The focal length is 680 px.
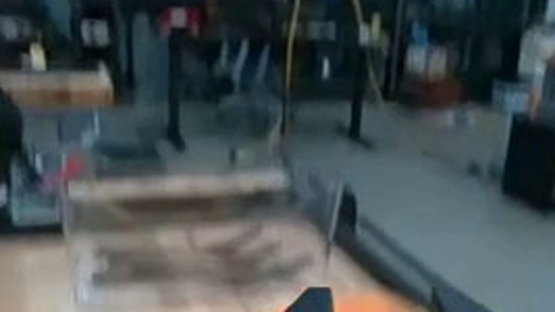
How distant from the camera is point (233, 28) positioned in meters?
4.900

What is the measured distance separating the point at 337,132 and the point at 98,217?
460.1 centimetres

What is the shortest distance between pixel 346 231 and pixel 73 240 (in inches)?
11.40

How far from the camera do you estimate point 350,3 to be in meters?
5.029

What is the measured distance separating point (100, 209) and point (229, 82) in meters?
4.181

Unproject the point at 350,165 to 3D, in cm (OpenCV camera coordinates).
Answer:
(50.1, 6.7, 456.5)

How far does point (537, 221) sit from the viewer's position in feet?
11.780

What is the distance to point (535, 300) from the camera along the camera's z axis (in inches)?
105.09

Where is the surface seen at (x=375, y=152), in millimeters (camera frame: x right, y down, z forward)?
(717, -19, 4879)

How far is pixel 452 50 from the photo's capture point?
212.73 inches

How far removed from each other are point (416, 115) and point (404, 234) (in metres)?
2.537

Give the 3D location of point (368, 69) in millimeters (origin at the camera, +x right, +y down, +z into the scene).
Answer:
(713, -655, 5211)

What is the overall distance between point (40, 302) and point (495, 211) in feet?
11.495

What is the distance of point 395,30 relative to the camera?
5.219 meters

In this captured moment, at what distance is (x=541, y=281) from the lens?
2848mm

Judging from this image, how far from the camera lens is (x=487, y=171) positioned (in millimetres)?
4475

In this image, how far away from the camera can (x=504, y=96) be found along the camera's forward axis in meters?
5.479

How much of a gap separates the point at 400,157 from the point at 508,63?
1.406 m
